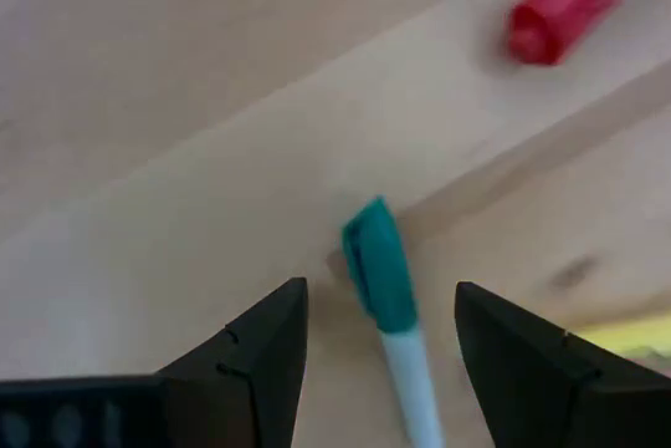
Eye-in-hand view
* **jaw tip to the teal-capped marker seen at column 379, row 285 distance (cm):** 0.6
